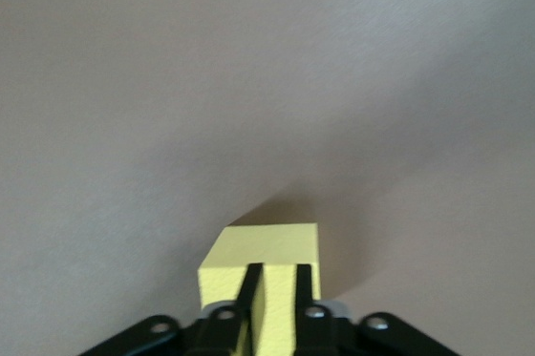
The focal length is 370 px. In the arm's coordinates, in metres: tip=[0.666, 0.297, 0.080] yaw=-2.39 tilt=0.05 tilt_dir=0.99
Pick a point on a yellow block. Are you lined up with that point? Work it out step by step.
Yellow block: at (277, 245)
Where the gripper would land: (285, 256)
Error right in the image ~ -0.006 m
Error up in the image ~ -0.002 m
Image right, in the arm's axes = (cos(yaw), sin(yaw)) = (cos(-2.39), sin(-2.39)) = (-0.731, -0.683)
Image up, in the arm's axes = (-sin(yaw), cos(yaw)) = (0.683, -0.731)
Move = error right * image right + error up * image up = -0.006 * (-0.731, -0.683) + (-0.002) * (0.683, -0.731) = (0.003, 0.006) m
Target = tip + move = (0.666, 0.297) + (0.003, 0.006) = (0.669, 0.303) m
Distance to move = sqrt(0.003**2 + 0.006**2) = 0.007 m
Lined up (within 0.02 m)? 0.007 < 0.02, so yes
